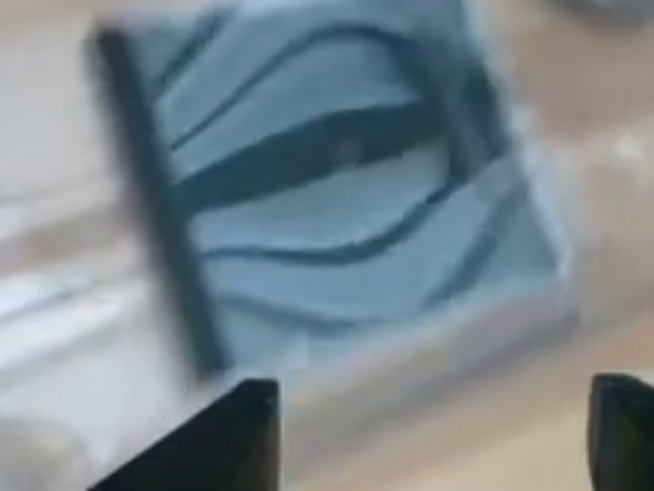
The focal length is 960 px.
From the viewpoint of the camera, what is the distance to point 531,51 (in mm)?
383

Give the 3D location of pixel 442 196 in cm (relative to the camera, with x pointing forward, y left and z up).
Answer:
(35.5, -4.2, 1.8)

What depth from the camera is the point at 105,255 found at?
0.310m

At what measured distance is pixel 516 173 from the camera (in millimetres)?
368

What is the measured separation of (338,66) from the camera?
353mm

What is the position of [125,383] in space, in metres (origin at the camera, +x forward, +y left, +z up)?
(0.303, 0.064, -0.044)

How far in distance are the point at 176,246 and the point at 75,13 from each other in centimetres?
8.7

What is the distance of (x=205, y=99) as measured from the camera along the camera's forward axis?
1.089 feet

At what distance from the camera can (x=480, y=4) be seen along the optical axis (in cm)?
38.0

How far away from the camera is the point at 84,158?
0.314 m

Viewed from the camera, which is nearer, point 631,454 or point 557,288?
point 631,454

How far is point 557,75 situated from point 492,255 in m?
0.083

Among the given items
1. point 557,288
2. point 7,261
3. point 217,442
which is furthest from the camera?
point 557,288

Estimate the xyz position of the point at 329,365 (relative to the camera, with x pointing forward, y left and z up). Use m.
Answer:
(0.326, -0.001, -0.041)

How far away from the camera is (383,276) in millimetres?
340

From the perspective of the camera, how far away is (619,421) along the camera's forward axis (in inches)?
3.64

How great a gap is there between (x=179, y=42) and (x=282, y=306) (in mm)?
99

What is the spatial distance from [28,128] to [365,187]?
0.118 meters

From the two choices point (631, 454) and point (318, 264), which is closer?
point (631, 454)

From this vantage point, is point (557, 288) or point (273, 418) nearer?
point (273, 418)

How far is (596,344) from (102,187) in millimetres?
191

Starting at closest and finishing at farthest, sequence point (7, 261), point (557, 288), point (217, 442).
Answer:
point (217, 442)
point (7, 261)
point (557, 288)

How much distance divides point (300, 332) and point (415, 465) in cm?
6.1
